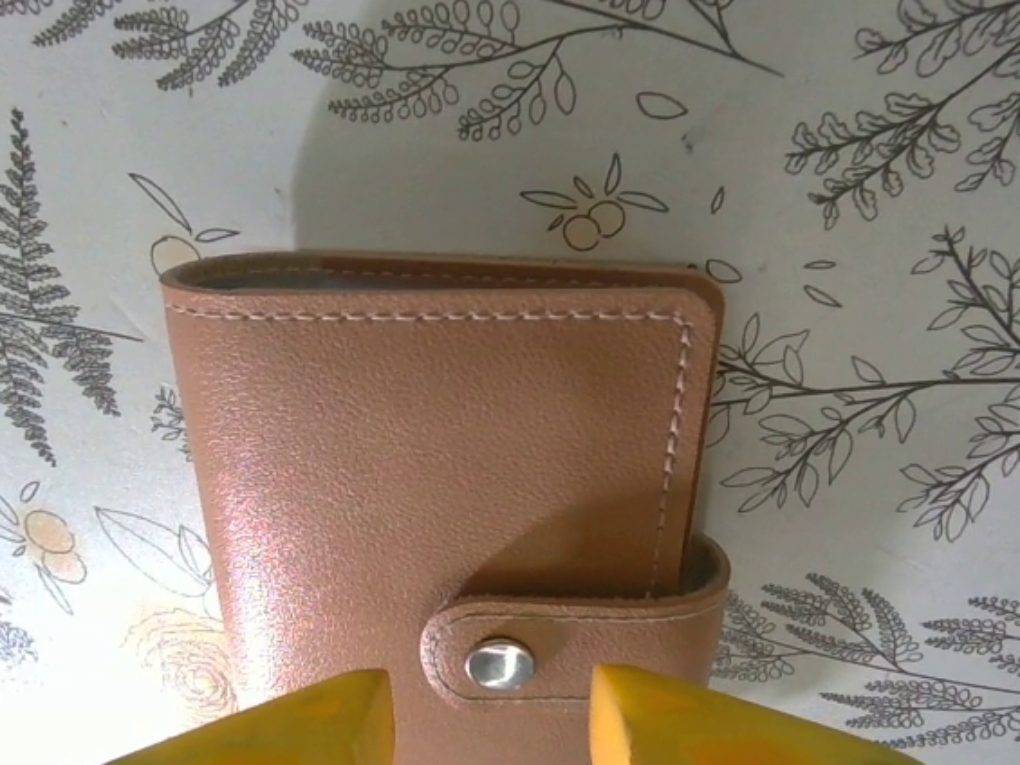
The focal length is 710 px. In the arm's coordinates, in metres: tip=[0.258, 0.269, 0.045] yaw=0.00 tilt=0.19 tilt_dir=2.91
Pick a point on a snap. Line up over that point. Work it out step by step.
Snap: pixel (499, 664)
Going straight down, the gripper lands at: (499, 673)
Error right in the image ≈ 0.000 m
Error up in the image ≈ 0.002 m
Image right, in the arm's axes = (cos(yaw), sin(yaw)) = (cos(0.00), sin(0.00)) = (1.000, 0.000)
Image up, in the arm's axes = (-sin(yaw), cos(yaw)) = (0.000, 1.000)
Move = error right · image right + error up · image up = 0.000 · (1.000, 0.000) + 0.002 · (0.000, 1.000) = (0.000, 0.002) m
Goal = tip + move = (0.258, 0.269) + (0.000, 0.002) = (0.258, 0.271) m
Length of the move = √(0.000² + 0.002²) = 0.002 m
Lined up before moving (within 0.02 m)? 0.002 < 0.02, so yes
